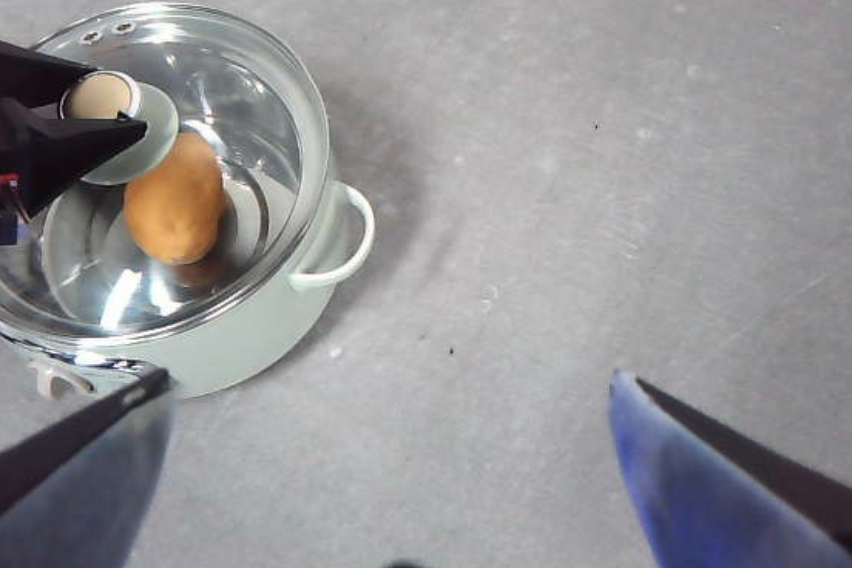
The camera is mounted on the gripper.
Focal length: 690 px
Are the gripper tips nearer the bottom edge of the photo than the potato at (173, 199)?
yes

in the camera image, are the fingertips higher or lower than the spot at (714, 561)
higher

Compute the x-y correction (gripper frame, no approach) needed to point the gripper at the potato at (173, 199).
0.141 m left, 0.059 m down

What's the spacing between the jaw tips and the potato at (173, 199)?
0.351 m

